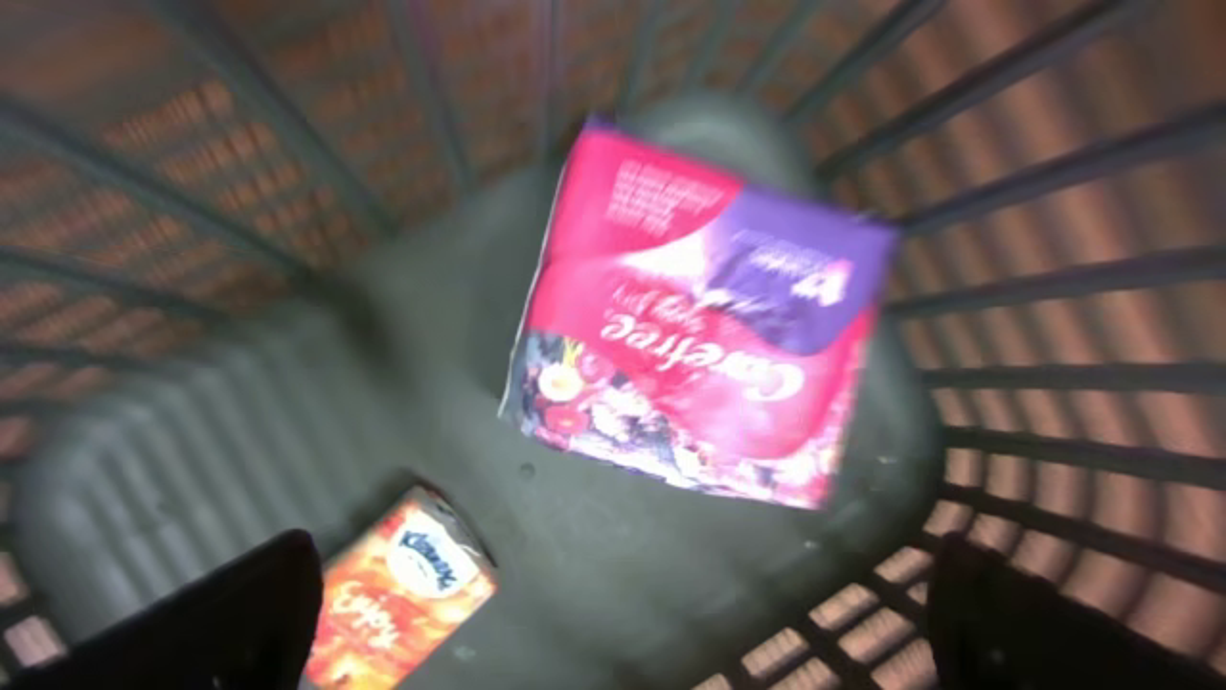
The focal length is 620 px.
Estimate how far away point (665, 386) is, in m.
0.231
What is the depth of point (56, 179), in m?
0.130
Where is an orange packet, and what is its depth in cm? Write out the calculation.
Position in the image: (410, 581)
Edges: (344, 555), (432, 651)
Span in pixels = sqrt((432 - 344)^2 + (651 - 555)^2) = 130 px
True span ≈ 5.2 cm
Distance = focal length * true span / span in pixels = 620 * 5.2 / 130 = 24.8 cm
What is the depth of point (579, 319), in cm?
22.9
